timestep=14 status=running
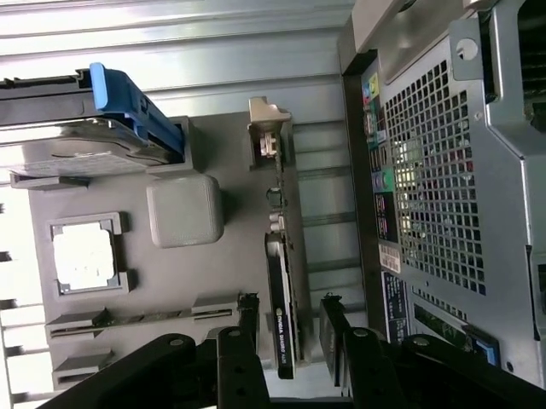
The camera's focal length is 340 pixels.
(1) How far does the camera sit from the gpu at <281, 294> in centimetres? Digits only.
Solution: 20.5
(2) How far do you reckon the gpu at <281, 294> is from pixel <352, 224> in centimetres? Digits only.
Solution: 11.1
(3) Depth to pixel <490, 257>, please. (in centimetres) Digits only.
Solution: 14.2
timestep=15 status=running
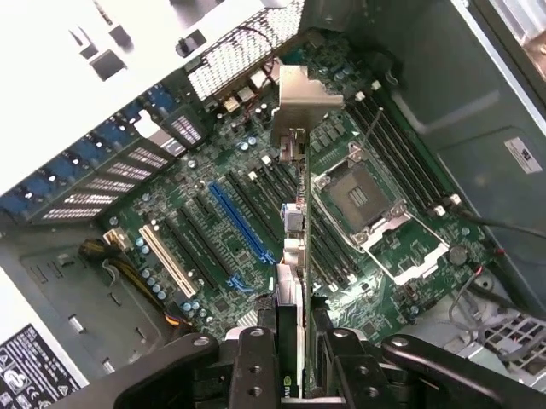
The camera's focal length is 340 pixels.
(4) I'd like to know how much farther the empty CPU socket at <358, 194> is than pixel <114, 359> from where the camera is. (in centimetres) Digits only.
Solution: 11.2
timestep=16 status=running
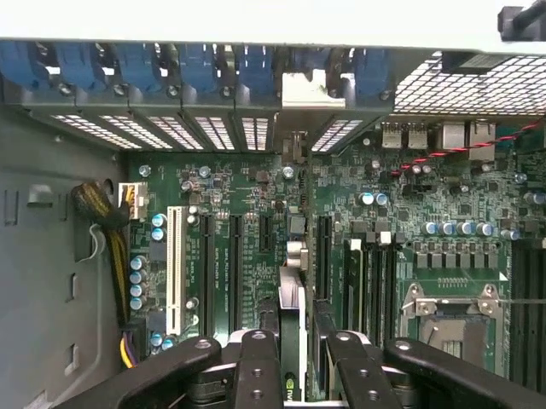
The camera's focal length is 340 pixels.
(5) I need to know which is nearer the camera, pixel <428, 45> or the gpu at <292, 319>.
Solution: pixel <428, 45>
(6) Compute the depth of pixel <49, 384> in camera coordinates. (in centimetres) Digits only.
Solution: 15.9
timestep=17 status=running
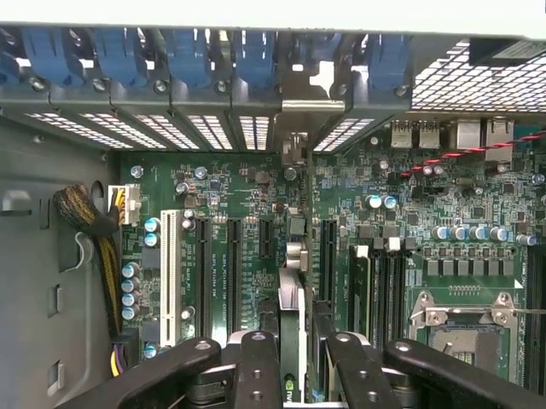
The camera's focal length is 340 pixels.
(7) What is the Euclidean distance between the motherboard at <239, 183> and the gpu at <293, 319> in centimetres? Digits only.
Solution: 11.1
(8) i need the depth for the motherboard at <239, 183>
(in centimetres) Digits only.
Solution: 22.1
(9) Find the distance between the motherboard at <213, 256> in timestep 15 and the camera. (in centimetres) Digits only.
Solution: 34.1
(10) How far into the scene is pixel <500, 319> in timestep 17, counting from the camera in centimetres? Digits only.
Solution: 22.3
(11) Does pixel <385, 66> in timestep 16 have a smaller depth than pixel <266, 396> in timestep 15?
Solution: No.
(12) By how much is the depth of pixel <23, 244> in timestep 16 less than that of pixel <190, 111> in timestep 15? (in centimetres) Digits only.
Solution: 11.8
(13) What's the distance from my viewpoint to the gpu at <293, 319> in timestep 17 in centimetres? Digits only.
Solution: 13.4
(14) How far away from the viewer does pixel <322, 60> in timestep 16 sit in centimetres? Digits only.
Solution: 12.3
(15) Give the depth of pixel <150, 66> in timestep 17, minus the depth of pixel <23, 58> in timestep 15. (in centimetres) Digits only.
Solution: -25.1
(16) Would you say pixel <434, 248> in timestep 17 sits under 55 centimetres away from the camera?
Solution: Yes.
